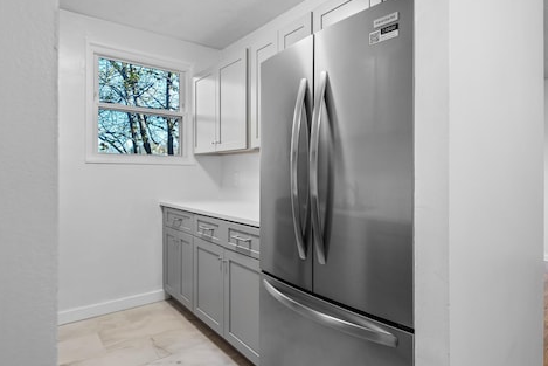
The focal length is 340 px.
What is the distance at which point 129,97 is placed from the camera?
308 cm

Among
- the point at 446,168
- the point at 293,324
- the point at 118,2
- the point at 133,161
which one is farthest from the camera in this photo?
the point at 133,161

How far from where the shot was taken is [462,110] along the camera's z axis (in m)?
0.99

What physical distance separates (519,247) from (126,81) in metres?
3.10

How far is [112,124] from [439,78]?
9.23ft

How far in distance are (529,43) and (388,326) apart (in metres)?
1.20

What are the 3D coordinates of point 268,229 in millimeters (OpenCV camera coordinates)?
(-32, 225, 1628)

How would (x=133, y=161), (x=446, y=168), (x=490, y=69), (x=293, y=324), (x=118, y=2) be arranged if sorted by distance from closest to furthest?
(x=446, y=168) → (x=490, y=69) → (x=293, y=324) → (x=118, y=2) → (x=133, y=161)

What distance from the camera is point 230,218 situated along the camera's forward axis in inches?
83.2

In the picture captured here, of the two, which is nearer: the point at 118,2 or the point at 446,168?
the point at 446,168

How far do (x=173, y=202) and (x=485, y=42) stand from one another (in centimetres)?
262

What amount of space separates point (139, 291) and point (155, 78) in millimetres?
2023

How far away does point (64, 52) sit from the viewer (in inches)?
104

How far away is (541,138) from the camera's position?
148 centimetres

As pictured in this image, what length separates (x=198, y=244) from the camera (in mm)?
2556

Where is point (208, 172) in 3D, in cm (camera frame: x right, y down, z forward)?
(-70, -11, 354)

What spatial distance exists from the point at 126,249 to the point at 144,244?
6.4 inches

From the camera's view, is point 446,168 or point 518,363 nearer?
point 446,168

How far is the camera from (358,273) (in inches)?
47.1

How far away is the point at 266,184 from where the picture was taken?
1.64 meters

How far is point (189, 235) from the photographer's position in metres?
2.69

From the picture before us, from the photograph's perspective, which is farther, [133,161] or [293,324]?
[133,161]

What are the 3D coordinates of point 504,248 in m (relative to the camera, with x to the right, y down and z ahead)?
(0.78, 0.22, 1.21)
